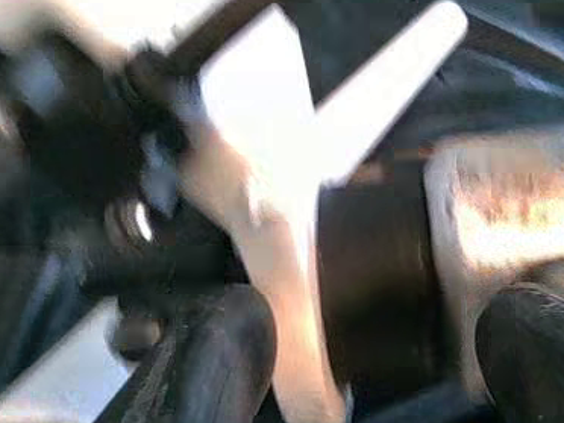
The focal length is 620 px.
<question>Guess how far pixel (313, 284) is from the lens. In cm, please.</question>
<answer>11.9</answer>
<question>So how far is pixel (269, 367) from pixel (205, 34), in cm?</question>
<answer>5.6</answer>
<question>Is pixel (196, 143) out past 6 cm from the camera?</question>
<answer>yes</answer>
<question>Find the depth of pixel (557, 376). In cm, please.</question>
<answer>7.1</answer>
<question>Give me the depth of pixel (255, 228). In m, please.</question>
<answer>0.119</answer>
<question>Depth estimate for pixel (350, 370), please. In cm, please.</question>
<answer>12.4</answer>
